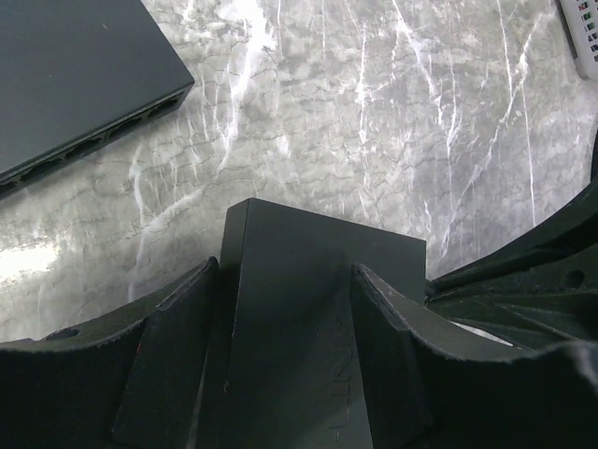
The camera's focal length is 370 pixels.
Is the spot at pixel x=218, y=221 less than 33 centimeters out from the lens?
Yes
The spot at pixel x=382, y=129 vs the spot at pixel x=255, y=248: is the first one nearer the camera?
No
How far does the camera sit from the spot at pixel x=564, y=229 in cm? No need to be exact.
16 centimeters
